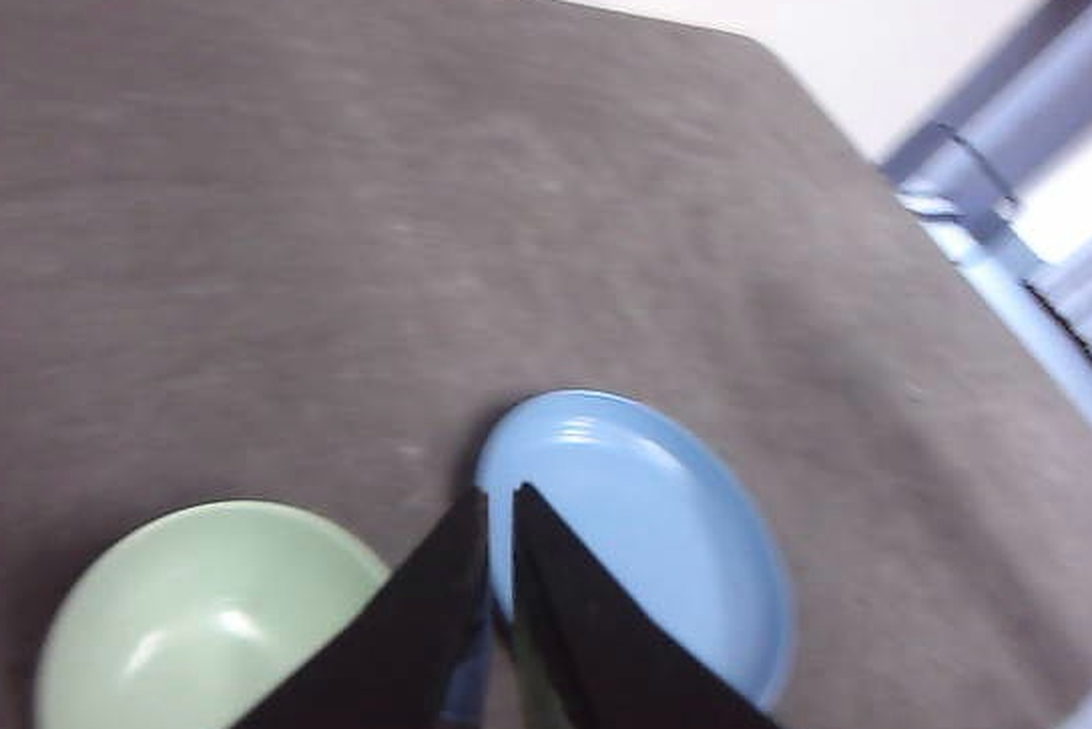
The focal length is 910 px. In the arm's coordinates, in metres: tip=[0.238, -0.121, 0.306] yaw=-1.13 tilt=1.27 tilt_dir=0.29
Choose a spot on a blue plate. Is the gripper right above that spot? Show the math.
Blue plate: pixel (669, 519)
Spot straight below the gripper: below the picture
Error right in the picture ≈ 0.237 m
Error up in the picture ≈ 0.256 m
Picture right, in the arm's axes = (cos(yaw), sin(yaw)) = (cos(-1.13), sin(-1.13)) = (0.427, -0.904)
Picture up, in the arm's axes = (-sin(yaw), cos(yaw)) = (0.904, 0.427)
Move = error right × picture right + error up × picture up = 0.237 × (0.427, -0.904) + 0.256 × (0.904, 0.427) = (0.333, -0.105) m
New position = tip + move = (0.238, -0.121) + (0.333, -0.105) = (0.571, -0.226) m
Distance to move = √(0.333² + (-0.105)²) = 0.349 m
Lined up (within 0.02 m)? 0.349 ≥ 0.02, so no
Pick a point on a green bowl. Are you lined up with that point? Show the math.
Green bowl: pixel (191, 619)
Spot straight below the gripper: below the picture
Error right in the picture ≈ -0.015 m
Error up in the picture ≈ 0.129 m
Picture right, in the arm's axes = (cos(yaw), sin(yaw)) = (cos(-1.13), sin(-1.13)) = (0.427, -0.904)
Picture up, in the arm's axes = (-sin(yaw), cos(yaw)) = (0.904, 0.427)
Move = error right × picture right + error up × picture up = -0.015 × (0.427, -0.904) + 0.129 × (0.904, 0.427) = (0.110, 0.069) m
New position = tip + move = (0.238, -0.121) + (0.110, 0.069) = (0.348, -0.052) m
Distance to move = √(0.110² + 0.069²) = 0.130 m
Lined up (within 0.02 m)? 0.130 ≥ 0.02, so no
